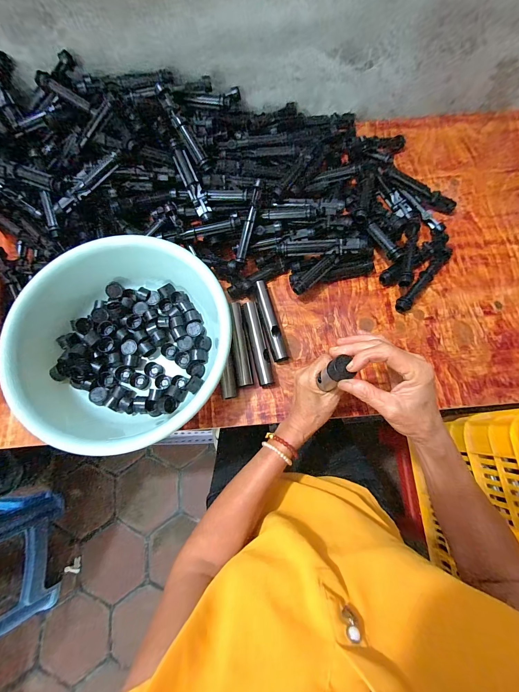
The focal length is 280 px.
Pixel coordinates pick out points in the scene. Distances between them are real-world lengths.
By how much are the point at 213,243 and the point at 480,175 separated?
1.788 ft

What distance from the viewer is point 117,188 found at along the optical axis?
1.550 ft

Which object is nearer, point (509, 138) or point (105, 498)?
point (509, 138)

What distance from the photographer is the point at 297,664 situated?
17.8 cm

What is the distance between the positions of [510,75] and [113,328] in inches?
34.58

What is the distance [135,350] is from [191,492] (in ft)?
2.521

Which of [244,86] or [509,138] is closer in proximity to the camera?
[244,86]

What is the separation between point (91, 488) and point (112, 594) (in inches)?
13.50

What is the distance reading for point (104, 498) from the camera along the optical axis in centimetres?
100.3

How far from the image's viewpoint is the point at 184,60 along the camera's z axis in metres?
0.470

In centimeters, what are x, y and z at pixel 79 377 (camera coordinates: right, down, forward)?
(-27.1, 4.8, 42.2)

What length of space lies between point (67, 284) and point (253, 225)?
30.4 centimetres

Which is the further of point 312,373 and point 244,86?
point 244,86

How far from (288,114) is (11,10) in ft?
1.420

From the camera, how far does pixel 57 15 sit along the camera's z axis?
1.348ft

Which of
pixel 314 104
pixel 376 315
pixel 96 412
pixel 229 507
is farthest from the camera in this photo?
pixel 314 104

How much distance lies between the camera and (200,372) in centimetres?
44.1

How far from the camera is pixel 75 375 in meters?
0.421

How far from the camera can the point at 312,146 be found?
508mm

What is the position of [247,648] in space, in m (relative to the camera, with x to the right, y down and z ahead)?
(-0.008, 0.212, 0.195)

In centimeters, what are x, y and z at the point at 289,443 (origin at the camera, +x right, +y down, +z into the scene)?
(4.0, 12.8, 36.6)

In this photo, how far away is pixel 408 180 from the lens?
51.7 centimetres

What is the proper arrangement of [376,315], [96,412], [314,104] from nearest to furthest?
[96,412] → [376,315] → [314,104]
